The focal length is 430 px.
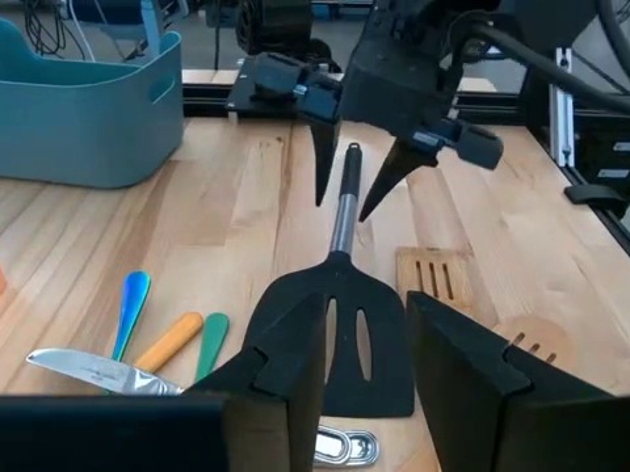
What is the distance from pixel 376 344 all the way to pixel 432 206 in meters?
0.21

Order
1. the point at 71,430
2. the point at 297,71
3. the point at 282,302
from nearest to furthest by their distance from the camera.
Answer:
the point at 71,430, the point at 297,71, the point at 282,302

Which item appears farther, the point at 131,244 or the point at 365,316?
the point at 131,244

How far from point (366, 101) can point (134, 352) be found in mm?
233

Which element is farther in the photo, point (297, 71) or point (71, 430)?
point (297, 71)

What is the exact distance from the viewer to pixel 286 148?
1.753ft

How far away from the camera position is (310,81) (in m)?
0.29

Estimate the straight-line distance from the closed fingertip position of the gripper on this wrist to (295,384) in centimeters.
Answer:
4.9

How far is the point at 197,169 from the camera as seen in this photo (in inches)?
19.46

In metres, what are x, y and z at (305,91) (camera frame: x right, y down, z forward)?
(-0.007, -0.098, 0.288)

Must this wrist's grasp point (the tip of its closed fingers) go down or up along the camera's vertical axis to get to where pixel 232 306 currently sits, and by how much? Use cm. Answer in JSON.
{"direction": "down", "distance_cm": 3.5}

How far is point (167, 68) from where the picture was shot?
0.46 m

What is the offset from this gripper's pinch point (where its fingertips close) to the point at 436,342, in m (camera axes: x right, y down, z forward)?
(0.010, 0.001, -0.027)

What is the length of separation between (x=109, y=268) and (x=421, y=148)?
10.89 inches

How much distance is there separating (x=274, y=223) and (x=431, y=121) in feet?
0.71

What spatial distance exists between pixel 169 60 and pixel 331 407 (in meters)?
0.39

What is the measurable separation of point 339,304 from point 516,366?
0.24 meters

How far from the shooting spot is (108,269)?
1.208 ft

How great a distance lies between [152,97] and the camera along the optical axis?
0.44m

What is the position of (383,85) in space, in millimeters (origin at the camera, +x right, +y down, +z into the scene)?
(38, -83, 234)

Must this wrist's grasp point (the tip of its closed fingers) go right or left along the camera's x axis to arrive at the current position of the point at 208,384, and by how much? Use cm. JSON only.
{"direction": "left", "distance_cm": 2.9}

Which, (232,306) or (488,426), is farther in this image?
(232,306)

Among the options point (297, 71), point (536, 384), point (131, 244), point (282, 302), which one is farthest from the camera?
point (131, 244)

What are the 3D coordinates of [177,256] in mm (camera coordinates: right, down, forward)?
(-122, 18, 382)

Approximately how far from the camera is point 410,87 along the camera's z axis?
231 mm

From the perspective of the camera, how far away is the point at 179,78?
0.49 meters

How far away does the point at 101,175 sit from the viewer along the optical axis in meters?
0.44
